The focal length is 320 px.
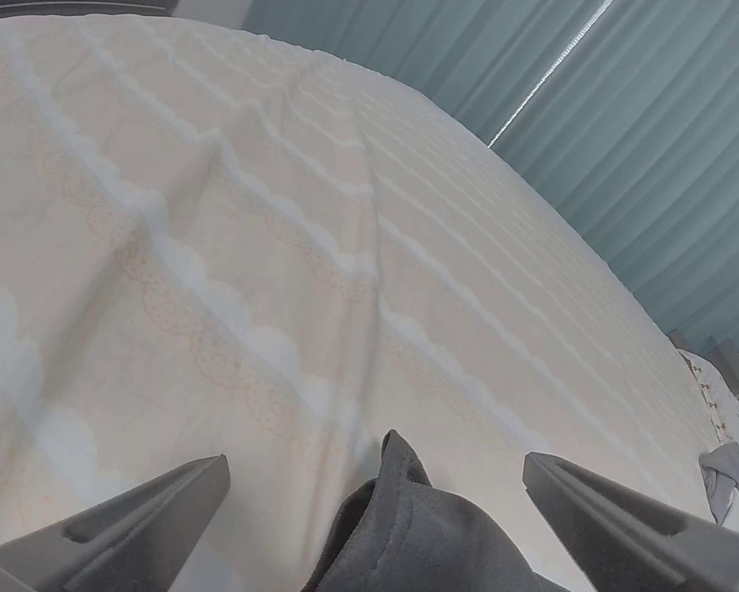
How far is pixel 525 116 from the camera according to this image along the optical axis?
1248 millimetres

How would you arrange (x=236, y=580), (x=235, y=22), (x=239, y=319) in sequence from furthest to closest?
(x=235, y=22), (x=239, y=319), (x=236, y=580)

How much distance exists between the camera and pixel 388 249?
222 millimetres

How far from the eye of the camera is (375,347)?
0.158 metres

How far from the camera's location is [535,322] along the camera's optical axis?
287 millimetres

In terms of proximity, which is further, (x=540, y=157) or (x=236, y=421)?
(x=540, y=157)

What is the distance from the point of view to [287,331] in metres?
0.137

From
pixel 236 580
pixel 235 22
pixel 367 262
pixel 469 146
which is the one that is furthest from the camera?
pixel 235 22

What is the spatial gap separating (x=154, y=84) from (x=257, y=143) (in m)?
0.115

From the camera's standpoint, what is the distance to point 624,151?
1.098 meters

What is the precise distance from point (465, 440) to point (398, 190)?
0.754 feet

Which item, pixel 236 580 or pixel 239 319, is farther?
pixel 239 319

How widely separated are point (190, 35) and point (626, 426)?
68.4 cm

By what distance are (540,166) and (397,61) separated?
0.882 meters

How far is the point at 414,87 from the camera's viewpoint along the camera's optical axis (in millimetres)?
1427

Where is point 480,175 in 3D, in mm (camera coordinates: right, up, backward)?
(208, 229, -569)

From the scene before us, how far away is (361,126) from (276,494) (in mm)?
395

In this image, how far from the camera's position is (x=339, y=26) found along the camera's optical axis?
147.4 centimetres

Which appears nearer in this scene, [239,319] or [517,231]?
[239,319]

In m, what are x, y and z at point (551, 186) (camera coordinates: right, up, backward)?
(0.837, 0.510, -1.321)

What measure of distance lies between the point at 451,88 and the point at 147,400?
5.527 ft

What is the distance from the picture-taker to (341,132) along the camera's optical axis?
324 mm

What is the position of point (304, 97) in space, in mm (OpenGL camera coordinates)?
(-80, 244, -354)
